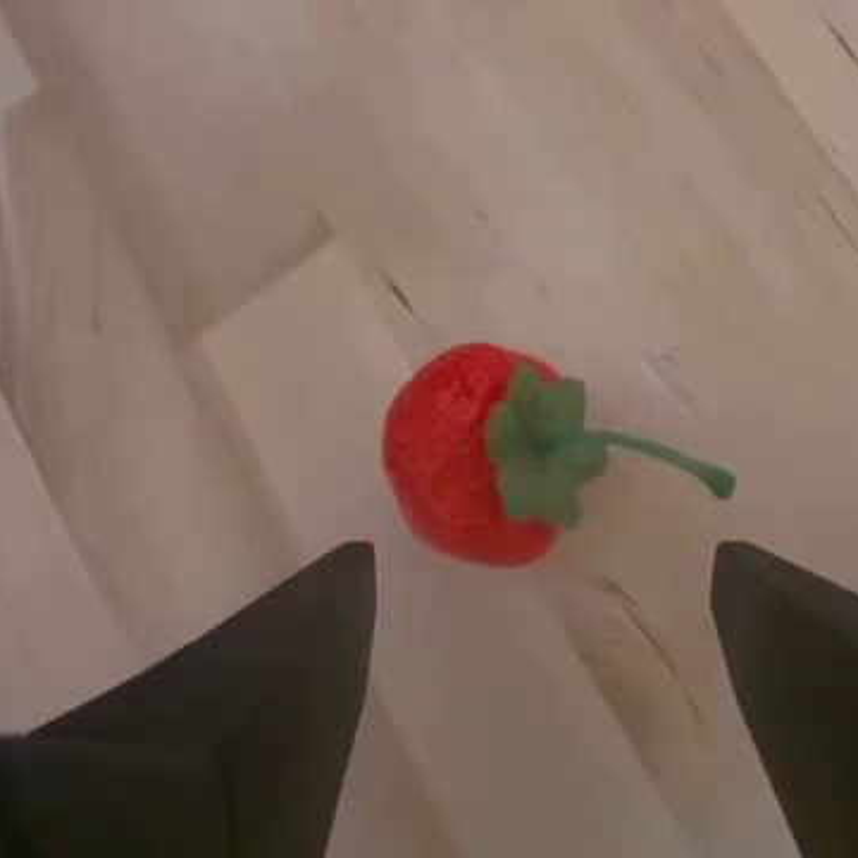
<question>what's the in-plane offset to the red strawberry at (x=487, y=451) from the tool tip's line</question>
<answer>0.4 inches to the left and 0.4 inches up</answer>
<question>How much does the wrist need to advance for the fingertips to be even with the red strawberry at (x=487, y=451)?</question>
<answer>0.7 inches</answer>
